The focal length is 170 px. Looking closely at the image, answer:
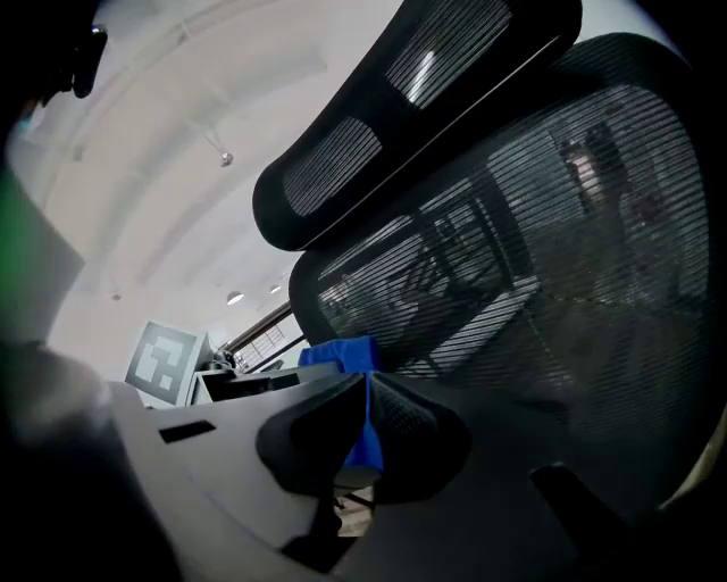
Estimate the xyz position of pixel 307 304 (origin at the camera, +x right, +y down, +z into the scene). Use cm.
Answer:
(-9.2, 2.2, 24.8)

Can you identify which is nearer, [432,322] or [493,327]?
[493,327]

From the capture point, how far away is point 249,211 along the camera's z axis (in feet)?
10.76

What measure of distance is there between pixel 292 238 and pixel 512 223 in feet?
0.69

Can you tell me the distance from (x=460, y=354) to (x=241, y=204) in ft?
14.43

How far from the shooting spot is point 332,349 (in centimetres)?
16.9

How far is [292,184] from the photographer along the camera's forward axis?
0.567 ft

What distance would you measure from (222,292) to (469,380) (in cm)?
705.3

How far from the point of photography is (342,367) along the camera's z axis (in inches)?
6.34

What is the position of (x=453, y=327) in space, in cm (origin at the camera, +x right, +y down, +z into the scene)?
(7.1, 3.3, 13.4)

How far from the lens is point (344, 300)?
0.20 metres

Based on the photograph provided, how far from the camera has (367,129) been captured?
0.12 metres

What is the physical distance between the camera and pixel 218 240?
3.30 meters

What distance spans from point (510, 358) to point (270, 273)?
703.7 centimetres

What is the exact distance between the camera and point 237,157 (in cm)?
206.3

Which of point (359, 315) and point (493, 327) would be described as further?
point (359, 315)

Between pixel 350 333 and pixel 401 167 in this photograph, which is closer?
pixel 401 167
